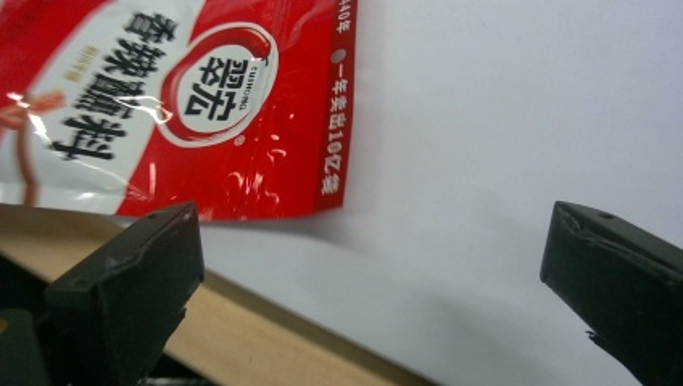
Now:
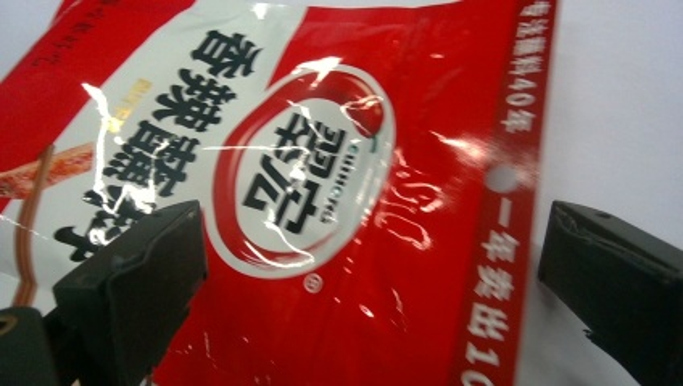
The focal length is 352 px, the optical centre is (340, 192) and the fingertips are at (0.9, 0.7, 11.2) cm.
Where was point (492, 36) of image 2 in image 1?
out of view
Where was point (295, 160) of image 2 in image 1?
[216, 82]
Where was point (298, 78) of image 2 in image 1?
[209, 36]
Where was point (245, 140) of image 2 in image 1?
[178, 77]
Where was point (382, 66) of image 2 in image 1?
[266, 19]
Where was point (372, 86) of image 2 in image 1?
[261, 31]
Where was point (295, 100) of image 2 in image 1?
[210, 49]
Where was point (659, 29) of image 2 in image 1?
out of view
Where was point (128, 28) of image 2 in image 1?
[68, 15]
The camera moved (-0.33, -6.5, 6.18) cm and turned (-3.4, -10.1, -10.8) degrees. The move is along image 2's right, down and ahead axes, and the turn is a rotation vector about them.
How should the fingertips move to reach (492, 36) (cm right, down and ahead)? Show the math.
In image 1: out of view, so can't triangulate
Estimated depth ≈ 11.9 cm
Right of the camera = (x − centre x) × depth ÷ focal length = (492 − 340) × 11.9 ÷ 352 = 5.1 cm
Down from the camera = (y − centre y) × depth ÷ focal length = (36 − 192) × 11.9 ÷ 352 = -5.3 cm
From the fingertips = (right, down, depth) − fingertips = (5.1, -5.3, 11.9) − (0.9, 0.7, 11.2) = (4.2, -6.0, 0.7) cm
If I closed now, would that point be between the fingertips? no
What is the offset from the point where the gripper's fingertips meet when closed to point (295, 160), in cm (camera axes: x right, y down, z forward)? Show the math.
In image 1: (216, 82)
Lens distortion: small
Corrected for the turn = (216, 82) rotated by (3.4, 10.1, 10.8) degrees = (304, 48)
Parallax in y = 48 − 160 = -112 px
Pixels from centre = 48 − 192 = -144 px
Depth = (focal length × move down − pixels from centre × move ahead) ÷ parallax = (352 × (-6.5) − (-144) × 6.18) ÷ (-112) = (-2288 − (-889.92)) ÷ (-112) = -1398.08 ÷ (-112) = 12.5 cm
Right of the camera = (x − centre x) × depth ÷ focal length = (295 − 340) × 12.5 ÷ 352 = -1.6 cm
Down from the camera = (y − centre y) × depth ÷ focal length = (160 − 192) × 12.5 ÷ 352 = -1.1 cm
From the fingertips = (right, down, depth) − fingertips = (-1.6, -1.1, 12.5) − (0.9, 0.7, 11.2) = (-2.5, -1.8, 1.3) cm
If I closed now, would that point be between the fingertips? no
